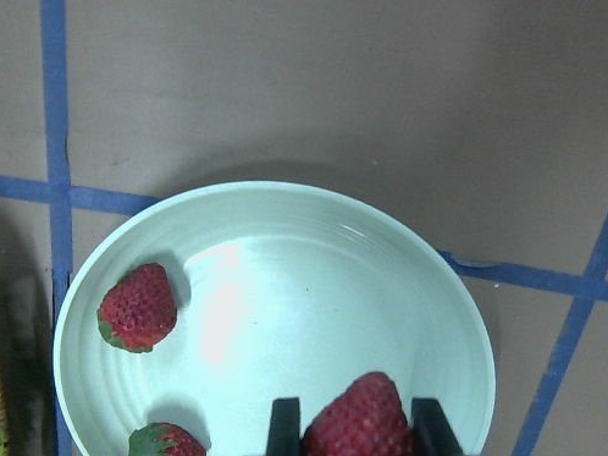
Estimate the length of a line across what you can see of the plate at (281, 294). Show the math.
True size ≈ 18.0 cm
Edge pixels: (54, 366), (470, 298)
Apparent size = √((470 − 54)² + (366 − 298)²) = 422 px
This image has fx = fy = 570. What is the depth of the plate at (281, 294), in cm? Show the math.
Depth = focal length × true size ÷ apparent size = 570 × 18.0 ÷ 422 = 24.3 cm
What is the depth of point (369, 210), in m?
0.216
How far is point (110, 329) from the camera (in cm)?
23.6
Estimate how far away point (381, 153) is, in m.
0.233
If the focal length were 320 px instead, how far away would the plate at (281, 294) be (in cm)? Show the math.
Depth = focal length × true size ÷ apparent size = 320 × 18.0 ÷ 422 = 13.6 cm
